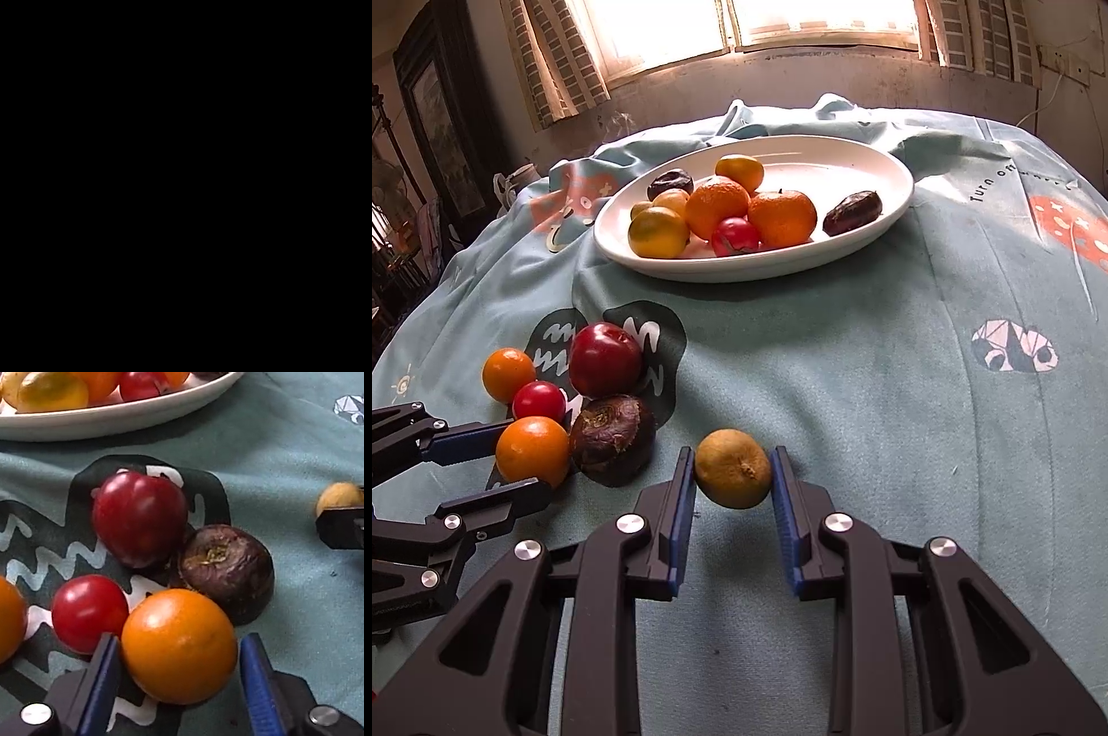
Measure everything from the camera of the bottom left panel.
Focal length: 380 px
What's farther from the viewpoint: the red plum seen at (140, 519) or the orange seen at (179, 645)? the red plum
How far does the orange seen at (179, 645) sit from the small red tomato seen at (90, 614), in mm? 40 mm
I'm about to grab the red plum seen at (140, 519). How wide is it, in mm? 39 mm
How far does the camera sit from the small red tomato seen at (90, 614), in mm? 125 mm
